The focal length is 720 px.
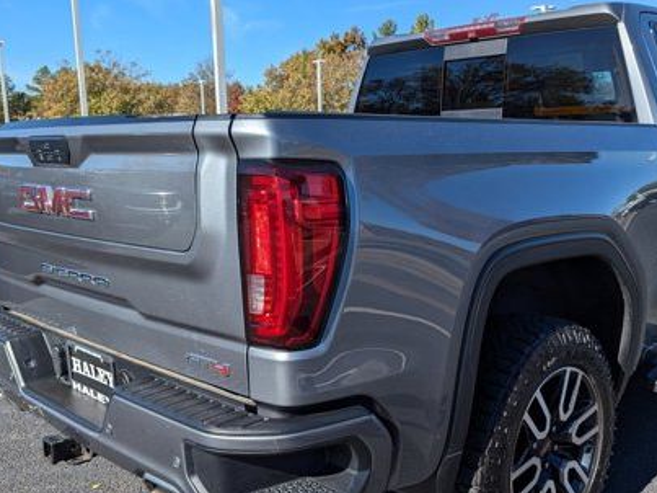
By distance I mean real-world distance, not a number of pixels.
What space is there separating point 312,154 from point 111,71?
41704 millimetres

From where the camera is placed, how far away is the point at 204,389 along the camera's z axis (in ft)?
6.64

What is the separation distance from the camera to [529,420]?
95.0 inches

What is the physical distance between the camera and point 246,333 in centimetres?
185

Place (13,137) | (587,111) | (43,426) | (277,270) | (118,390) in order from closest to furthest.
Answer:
1. (277,270)
2. (118,390)
3. (13,137)
4. (587,111)
5. (43,426)

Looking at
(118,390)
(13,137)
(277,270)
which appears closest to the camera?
(277,270)

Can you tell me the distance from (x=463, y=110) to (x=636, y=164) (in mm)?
1263

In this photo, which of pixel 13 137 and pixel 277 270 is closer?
pixel 277 270

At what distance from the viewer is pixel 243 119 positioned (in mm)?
1774

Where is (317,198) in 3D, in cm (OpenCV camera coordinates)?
(-3, -12, 178)

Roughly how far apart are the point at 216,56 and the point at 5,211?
10668 millimetres

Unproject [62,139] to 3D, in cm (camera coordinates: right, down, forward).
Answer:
(-84, -34, 238)

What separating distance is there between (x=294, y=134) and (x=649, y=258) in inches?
69.0

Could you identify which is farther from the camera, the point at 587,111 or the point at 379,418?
the point at 587,111

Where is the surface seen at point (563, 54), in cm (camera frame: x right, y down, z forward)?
(110, -90, 334)

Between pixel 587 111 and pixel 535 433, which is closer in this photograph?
pixel 535 433

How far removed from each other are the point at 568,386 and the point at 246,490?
127 centimetres

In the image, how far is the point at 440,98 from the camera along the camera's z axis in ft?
13.0

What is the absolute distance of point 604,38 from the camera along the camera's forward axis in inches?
125

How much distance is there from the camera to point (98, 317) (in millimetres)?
2391

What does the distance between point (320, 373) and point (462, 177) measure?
2.35 ft

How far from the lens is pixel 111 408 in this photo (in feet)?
6.94

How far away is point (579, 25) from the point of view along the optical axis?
10.7 feet
